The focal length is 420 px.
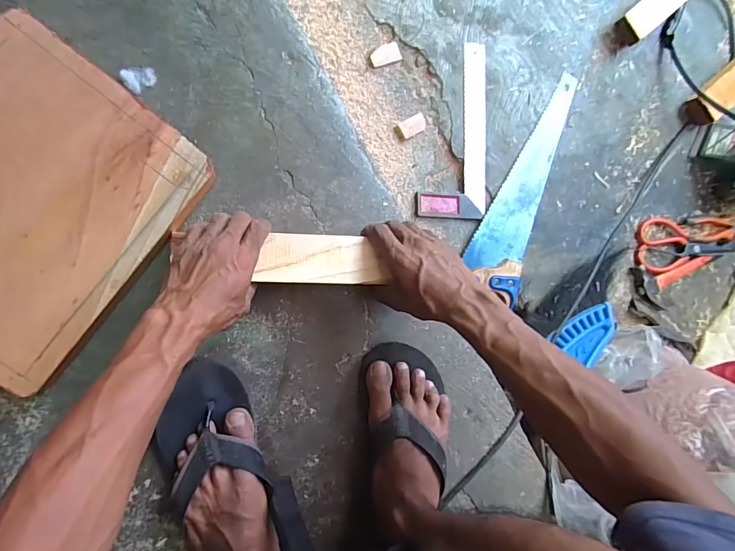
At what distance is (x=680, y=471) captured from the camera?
0.316 metres

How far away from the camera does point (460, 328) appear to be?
43.0 cm

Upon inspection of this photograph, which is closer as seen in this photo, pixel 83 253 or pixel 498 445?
pixel 83 253

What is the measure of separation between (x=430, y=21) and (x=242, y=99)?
0.395m

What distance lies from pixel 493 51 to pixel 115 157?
635mm

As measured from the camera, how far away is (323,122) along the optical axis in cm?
53.3

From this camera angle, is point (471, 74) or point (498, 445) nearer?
point (498, 445)

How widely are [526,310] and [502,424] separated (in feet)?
0.741

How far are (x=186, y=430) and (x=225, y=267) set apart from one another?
0.223m

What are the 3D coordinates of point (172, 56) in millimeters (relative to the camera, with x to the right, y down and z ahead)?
(-234, -261, 485)

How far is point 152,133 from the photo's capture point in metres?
0.445

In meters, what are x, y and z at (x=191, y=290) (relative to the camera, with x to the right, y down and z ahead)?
(-0.165, 0.014, 0.380)

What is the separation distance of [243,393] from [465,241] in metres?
0.435

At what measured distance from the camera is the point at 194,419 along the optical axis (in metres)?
0.483

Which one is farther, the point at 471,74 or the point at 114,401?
the point at 471,74

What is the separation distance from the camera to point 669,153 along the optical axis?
2.736 ft

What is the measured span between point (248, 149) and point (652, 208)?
0.747m

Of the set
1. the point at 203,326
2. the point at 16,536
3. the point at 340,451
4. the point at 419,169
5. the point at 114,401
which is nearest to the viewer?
the point at 16,536

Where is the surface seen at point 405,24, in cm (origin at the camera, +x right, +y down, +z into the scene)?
(6.1, -42.0, 70.5)

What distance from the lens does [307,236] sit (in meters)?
0.477

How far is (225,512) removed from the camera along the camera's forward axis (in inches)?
17.81

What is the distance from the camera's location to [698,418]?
0.595 meters

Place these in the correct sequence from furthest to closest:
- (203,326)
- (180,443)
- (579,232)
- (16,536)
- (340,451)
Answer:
(579,232) → (340,451) → (180,443) → (203,326) → (16,536)
